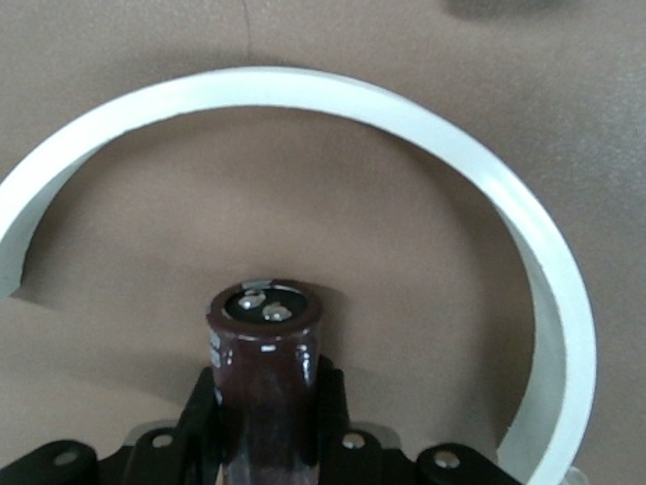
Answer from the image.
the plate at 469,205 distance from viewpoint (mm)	plate not found
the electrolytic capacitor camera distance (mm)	135
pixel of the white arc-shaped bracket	274,97
